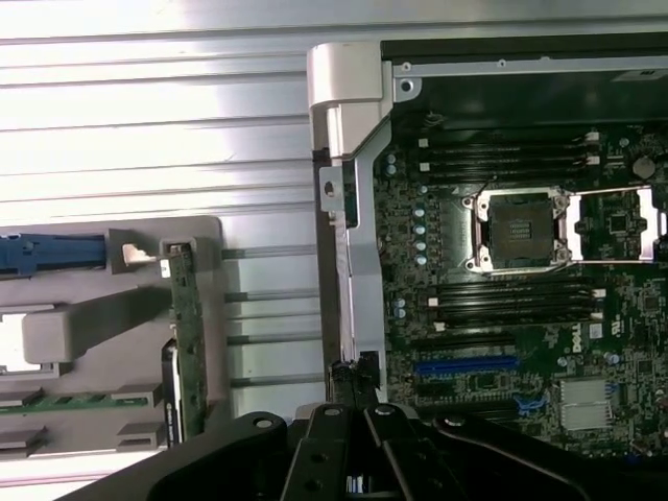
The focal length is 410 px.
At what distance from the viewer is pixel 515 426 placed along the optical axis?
36.9 centimetres

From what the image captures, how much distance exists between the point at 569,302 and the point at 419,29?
0.28 metres

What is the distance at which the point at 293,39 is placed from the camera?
36.9 centimetres

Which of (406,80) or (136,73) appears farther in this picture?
(136,73)

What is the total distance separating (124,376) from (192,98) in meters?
0.26

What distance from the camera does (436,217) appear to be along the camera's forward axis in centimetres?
36.1

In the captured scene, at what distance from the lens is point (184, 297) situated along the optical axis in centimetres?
30.9

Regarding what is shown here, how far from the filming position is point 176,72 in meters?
0.37

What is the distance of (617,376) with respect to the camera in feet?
1.22

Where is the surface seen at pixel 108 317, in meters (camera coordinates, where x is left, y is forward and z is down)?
(0.155, 0.282, 0.043)

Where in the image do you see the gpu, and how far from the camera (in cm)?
(189,334), 31.5 cm

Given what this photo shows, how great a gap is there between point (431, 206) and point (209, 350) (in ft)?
0.78

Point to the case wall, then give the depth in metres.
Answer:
(350, 125), 0.212 metres

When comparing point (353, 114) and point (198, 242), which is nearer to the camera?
point (353, 114)

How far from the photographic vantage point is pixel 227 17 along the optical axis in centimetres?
36.8

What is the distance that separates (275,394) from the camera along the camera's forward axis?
381 millimetres

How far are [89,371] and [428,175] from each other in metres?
0.35

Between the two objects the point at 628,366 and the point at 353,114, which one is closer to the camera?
the point at 353,114

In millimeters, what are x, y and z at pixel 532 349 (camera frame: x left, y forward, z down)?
(-180, 368, 85)
